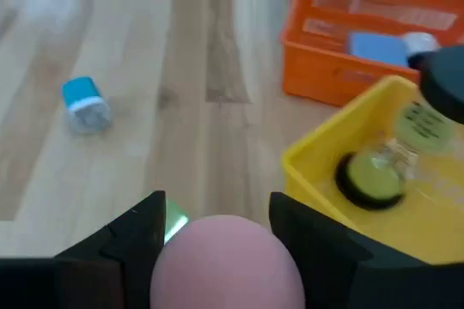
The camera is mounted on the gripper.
**Question:** Is the yellow basket near (421, 227) less than 0.3 metres from the gripper's fingertips?
(A) Yes
(B) No
**Answer:** A

